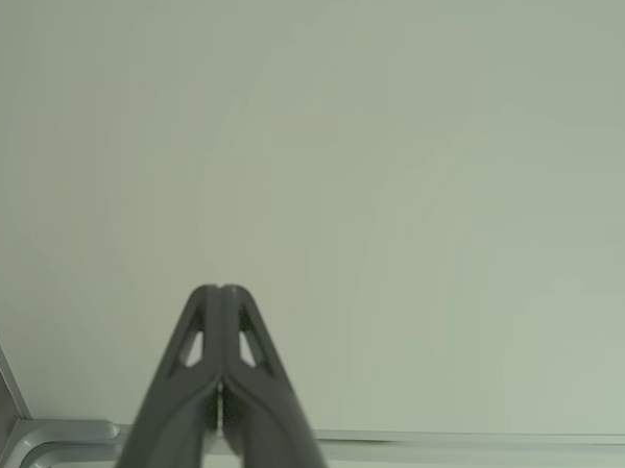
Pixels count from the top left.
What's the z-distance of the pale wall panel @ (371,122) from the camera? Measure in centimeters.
57.3 cm
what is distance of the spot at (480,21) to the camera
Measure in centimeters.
52.8 cm
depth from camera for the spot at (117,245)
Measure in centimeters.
62.9 cm
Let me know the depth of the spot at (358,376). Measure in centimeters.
77.3 cm
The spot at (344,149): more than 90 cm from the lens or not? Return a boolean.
false
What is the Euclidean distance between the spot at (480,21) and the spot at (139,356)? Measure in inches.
23.7 in
